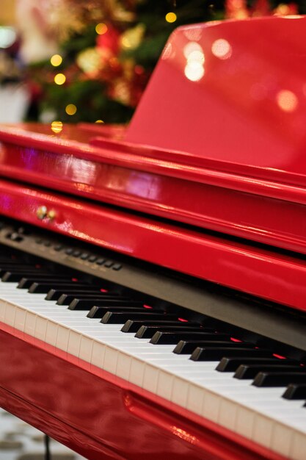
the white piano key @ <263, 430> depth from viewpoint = 775 mm
